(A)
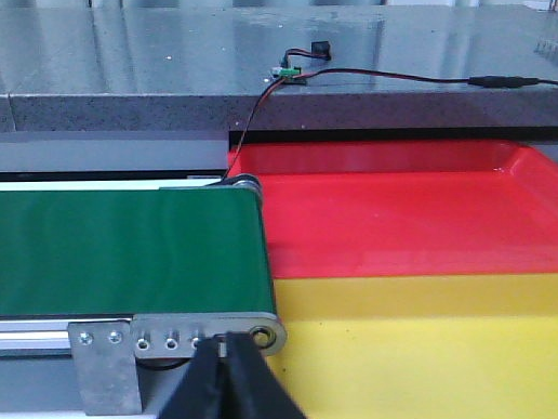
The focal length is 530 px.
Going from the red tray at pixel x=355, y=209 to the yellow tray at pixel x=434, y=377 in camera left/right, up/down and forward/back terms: 0.0 centimetres to the right, 11.2 centimetres down and 18.9 centimetres back.
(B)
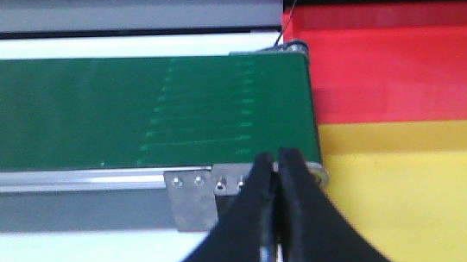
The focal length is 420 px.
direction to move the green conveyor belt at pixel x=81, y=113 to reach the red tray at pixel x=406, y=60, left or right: right
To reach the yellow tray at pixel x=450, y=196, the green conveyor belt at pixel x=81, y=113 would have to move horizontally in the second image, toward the right.
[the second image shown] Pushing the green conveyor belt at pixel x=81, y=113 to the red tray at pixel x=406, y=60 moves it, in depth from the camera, farther
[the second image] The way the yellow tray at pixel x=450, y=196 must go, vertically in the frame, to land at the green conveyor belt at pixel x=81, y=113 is up.
